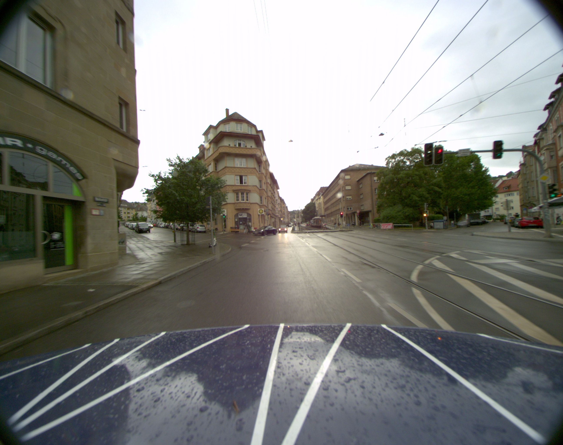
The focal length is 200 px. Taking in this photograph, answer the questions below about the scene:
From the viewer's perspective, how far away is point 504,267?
244 inches

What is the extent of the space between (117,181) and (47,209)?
2.64 meters

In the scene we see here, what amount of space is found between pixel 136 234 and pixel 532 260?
128 ft

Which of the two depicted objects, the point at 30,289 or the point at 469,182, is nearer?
the point at 30,289

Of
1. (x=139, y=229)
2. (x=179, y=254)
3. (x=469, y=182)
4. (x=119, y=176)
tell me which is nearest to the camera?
(x=119, y=176)

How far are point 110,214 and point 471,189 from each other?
7027 cm

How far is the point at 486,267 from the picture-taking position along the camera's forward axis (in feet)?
20.6

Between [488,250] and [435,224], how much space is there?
2990cm

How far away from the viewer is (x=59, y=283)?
5.53 m

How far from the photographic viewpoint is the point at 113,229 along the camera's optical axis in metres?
7.28

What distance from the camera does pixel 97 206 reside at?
673 cm

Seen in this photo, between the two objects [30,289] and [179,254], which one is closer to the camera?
[30,289]

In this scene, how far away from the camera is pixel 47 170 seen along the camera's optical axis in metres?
5.42

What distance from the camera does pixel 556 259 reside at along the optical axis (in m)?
7.24

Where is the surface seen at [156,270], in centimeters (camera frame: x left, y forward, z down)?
(454, 712, 165)

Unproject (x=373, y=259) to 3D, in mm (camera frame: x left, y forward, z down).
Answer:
(-3852, 8408, 1476)

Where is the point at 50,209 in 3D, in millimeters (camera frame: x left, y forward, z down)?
(6660, 5675, -442)

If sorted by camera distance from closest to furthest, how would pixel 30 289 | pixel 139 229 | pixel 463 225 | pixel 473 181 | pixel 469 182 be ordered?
1. pixel 30 289
2. pixel 139 229
3. pixel 463 225
4. pixel 473 181
5. pixel 469 182

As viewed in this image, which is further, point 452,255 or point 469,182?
point 469,182

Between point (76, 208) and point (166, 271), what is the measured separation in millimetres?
3306

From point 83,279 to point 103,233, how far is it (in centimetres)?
158

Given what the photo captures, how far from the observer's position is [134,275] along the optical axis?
6.43m

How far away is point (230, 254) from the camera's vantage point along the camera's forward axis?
11208 mm
